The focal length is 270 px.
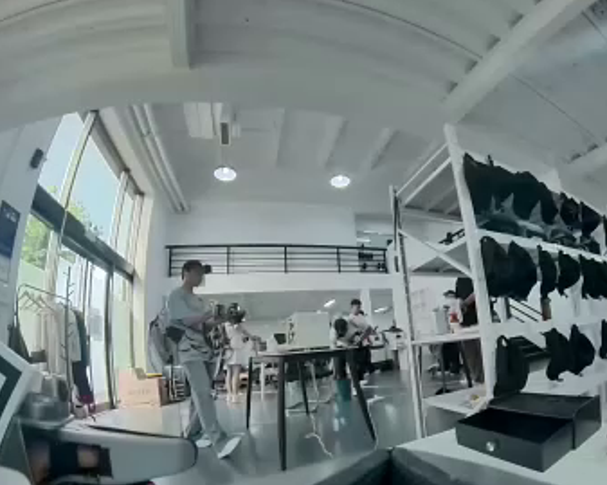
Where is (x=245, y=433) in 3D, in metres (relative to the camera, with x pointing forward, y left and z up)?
(2.250, 0.660, -1.741)

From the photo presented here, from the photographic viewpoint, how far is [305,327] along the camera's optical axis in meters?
1.852

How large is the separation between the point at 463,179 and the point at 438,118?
1.271m

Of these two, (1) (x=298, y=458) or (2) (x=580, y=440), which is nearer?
(2) (x=580, y=440)

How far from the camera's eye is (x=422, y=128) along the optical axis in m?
2.096

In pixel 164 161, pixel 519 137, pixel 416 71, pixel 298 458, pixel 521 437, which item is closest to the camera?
pixel 521 437

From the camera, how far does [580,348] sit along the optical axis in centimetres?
77.8

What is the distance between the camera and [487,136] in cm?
225.5

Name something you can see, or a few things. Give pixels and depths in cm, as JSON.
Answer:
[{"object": "box", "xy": [530, 428], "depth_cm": 34.1}]

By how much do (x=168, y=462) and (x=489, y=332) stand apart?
3.393 ft

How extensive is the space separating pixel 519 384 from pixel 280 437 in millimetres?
1373

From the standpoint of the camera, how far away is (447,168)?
1.249 m

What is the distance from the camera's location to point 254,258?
598.1cm

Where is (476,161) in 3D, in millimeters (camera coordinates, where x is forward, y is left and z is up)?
(1065, -727, 403)

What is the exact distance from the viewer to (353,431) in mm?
1839

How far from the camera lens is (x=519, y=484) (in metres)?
0.212

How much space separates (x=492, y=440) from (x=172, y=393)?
5483 millimetres
